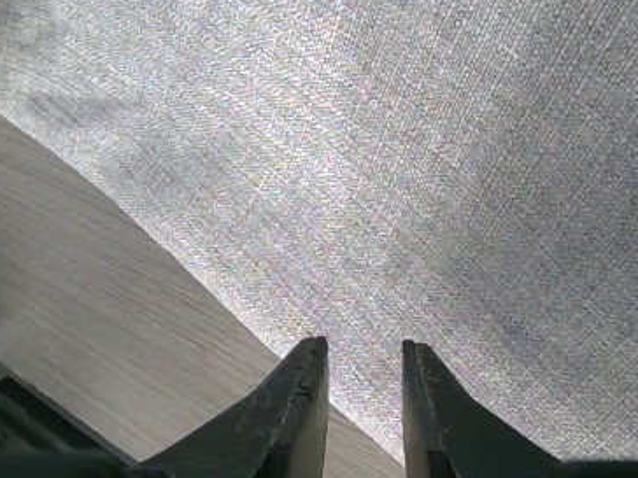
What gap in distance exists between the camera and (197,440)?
0.291 ft

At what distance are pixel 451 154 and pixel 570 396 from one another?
0.193ft

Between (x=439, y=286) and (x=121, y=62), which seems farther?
(x=121, y=62)

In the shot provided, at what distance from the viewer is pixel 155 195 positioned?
212 millimetres

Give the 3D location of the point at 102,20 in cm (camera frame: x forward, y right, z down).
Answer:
(20.4, -6.1, -6.2)

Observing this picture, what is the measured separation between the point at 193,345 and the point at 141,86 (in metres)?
0.106

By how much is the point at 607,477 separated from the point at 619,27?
0.335 ft

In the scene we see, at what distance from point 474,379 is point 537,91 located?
0.069 meters

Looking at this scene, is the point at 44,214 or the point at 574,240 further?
the point at 44,214

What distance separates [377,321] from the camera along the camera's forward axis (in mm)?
172

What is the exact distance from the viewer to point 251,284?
0.628 feet

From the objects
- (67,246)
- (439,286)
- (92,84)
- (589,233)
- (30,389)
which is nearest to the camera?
(589,233)

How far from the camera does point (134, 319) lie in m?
0.290

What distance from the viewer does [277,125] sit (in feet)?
0.581

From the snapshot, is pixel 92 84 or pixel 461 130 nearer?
pixel 461 130

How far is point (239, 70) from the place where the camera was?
6.95 inches

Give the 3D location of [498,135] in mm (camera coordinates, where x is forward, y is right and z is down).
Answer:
(137, 36, -21)

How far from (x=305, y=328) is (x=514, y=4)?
98 millimetres

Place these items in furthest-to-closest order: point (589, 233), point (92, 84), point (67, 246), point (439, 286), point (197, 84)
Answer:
1. point (67, 246)
2. point (92, 84)
3. point (197, 84)
4. point (439, 286)
5. point (589, 233)

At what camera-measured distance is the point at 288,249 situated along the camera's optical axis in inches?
7.29

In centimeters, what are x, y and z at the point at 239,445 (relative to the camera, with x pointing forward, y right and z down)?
(8.5, -1.0, 2.6)

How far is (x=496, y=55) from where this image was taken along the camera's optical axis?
130mm

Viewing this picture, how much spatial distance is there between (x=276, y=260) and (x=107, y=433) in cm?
23.4
